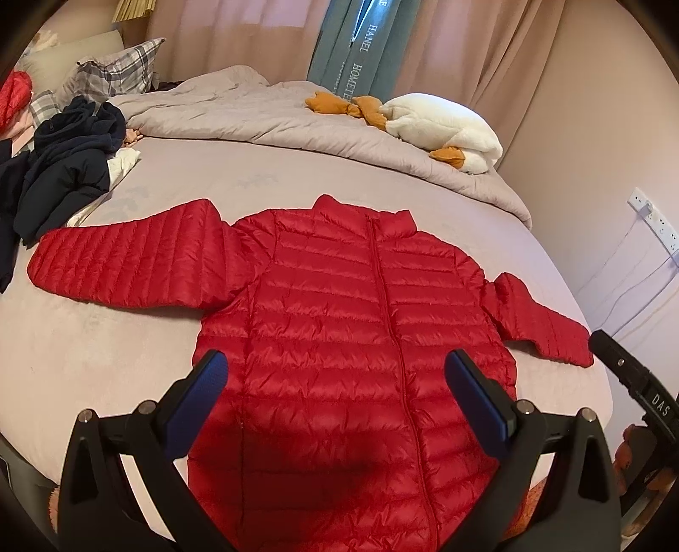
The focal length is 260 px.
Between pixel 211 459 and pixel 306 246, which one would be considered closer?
pixel 211 459

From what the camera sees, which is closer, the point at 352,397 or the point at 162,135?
the point at 352,397

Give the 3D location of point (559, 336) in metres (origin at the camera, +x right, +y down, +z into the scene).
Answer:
(0.449, 0.117, 0.379)

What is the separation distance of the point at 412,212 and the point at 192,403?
0.575 metres

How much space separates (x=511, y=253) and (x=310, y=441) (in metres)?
0.653

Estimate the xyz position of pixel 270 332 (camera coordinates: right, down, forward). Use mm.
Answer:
(-72, 56, 262)

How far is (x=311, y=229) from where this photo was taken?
38.8 centimetres

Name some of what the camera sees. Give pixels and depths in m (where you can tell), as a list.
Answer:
- bed (106, 340)
- jacket (340, 323): 0.290 m

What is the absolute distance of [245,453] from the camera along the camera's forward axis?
0.177m

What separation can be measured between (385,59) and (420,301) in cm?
126.9

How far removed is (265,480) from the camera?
0.164 meters

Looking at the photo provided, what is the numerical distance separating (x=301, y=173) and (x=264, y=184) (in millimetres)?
109

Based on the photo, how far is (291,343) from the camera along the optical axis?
10.14 inches

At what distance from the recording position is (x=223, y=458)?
0.168 m

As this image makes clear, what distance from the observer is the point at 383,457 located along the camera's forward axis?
0.192 meters

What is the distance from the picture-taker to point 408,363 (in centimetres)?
26.9

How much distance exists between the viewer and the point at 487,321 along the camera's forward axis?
0.348 meters

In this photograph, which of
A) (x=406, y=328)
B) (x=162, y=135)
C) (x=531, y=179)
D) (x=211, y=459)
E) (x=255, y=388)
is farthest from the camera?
(x=531, y=179)
